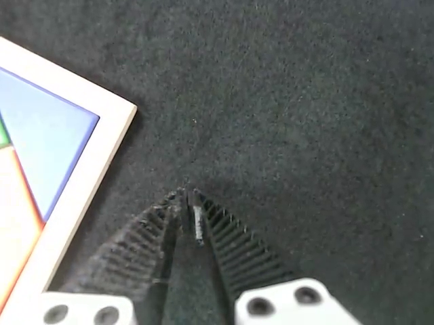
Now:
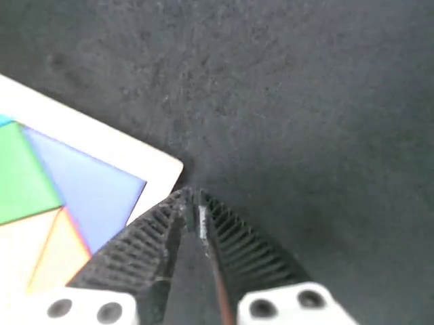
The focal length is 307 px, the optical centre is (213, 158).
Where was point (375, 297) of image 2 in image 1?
[343, 227]
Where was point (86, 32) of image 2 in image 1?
out of view
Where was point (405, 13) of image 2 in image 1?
out of view
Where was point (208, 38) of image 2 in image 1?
out of view
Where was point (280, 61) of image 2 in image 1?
out of view
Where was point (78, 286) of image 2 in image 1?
on the gripper
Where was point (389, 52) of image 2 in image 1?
out of view
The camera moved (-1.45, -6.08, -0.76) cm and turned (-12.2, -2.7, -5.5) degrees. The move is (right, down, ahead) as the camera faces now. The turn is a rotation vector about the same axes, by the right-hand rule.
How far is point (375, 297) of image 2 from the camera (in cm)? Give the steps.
Same point in image 1: (343, 227)
Lens distortion: small
Without the rotation = (343, 227) rotated by (12.2, 2.7, 5.5) degrees = (352, 174)
Disparity in y = 174 - 297 = -123 px
Pixels from centre = 174 - 158 = 16 px
Depth = (focal length × move down - pixels from centre × move ahead) / disparity = (307 × (-6.08) - 16 × (-0.76)) / (-123) = (-1866.56 - (-12.16)) / (-123) = -1854.4 / (-123) = 15.1 cm
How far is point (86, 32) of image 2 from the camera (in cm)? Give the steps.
Same point in image 1: out of view, so can't triangulate
Estimated depth ≈ 11.3 cm
